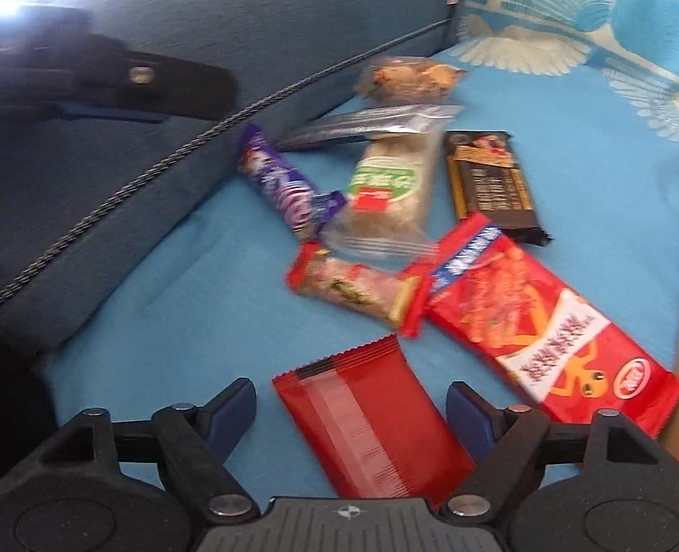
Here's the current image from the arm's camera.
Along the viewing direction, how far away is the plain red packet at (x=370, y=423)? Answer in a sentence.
The range from the camera to the plain red packet at (x=370, y=423) is 12.9 cm.
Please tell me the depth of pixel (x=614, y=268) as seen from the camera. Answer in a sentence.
The camera's distance to pixel (x=614, y=268) comes out to 19.7 cm.
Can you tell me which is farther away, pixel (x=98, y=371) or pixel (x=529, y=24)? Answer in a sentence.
Of pixel (x=98, y=371) and pixel (x=529, y=24), the one farther from the camera is pixel (x=529, y=24).
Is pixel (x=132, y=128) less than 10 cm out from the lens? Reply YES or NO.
NO
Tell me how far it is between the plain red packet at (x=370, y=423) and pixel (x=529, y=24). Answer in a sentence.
Measured point to point, the plain red packet at (x=370, y=423) and pixel (x=529, y=24) are 51.6 cm apart.
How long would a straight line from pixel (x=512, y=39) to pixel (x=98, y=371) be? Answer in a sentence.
Going straight from pixel (x=512, y=39) to pixel (x=98, y=371) covers 55.7 cm.
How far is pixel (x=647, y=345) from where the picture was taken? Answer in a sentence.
Along the camera's viewing axis, pixel (x=647, y=345) is 16.4 cm out.
